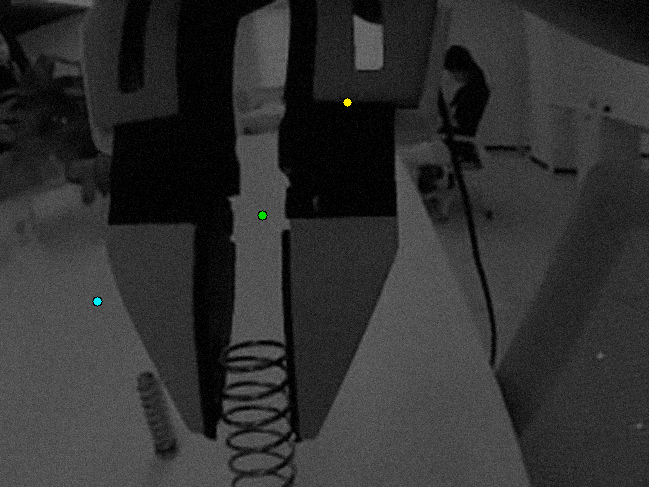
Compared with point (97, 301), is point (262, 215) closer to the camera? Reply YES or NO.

NO.

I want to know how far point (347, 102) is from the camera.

Roughly 3.5 in.

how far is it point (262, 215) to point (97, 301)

Roughly 13.1 in.

